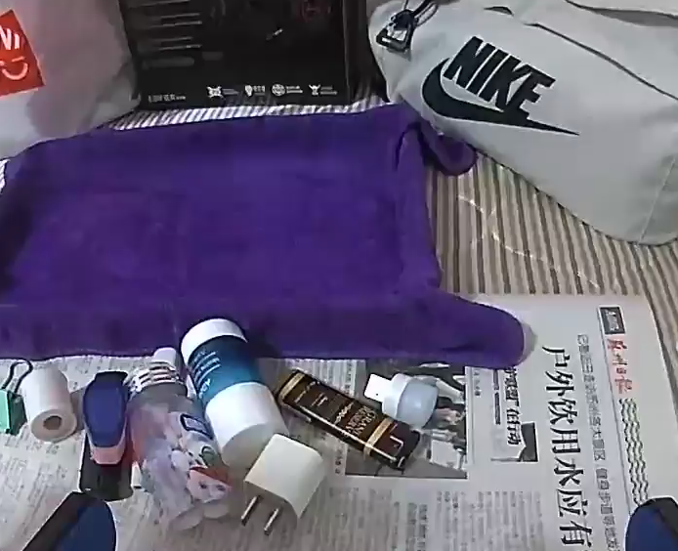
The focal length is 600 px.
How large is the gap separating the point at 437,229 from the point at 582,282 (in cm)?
10.7

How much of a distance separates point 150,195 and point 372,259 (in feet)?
0.640

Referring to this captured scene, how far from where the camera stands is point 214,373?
0.966ft

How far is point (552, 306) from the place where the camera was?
345 millimetres

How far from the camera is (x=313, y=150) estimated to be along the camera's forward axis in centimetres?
47.2

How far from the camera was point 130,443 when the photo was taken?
0.280 m

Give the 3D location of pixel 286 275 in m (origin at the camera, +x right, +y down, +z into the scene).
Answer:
(-0.033, 0.000, 0.384)

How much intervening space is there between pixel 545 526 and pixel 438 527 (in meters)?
0.051

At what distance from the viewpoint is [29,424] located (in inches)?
11.54

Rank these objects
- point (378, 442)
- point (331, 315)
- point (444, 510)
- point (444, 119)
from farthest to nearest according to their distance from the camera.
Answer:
point (444, 119), point (331, 315), point (378, 442), point (444, 510)

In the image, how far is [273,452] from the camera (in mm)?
269

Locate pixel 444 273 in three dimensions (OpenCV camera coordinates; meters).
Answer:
(0.068, -0.002, 0.383)

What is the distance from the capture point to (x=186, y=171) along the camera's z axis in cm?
48.1

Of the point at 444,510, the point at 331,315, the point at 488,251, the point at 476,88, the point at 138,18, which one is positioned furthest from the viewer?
the point at 138,18

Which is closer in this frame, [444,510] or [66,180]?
[444,510]

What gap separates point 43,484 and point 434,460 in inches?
8.35

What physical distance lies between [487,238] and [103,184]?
31.5 centimetres

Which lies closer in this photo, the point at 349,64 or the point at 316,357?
the point at 316,357

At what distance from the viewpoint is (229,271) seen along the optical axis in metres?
0.391

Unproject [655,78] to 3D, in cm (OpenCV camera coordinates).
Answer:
(19.1, -12.5, 31.9)

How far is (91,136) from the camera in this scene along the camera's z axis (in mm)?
485

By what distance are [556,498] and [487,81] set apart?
0.969 ft

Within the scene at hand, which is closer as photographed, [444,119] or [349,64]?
[444,119]
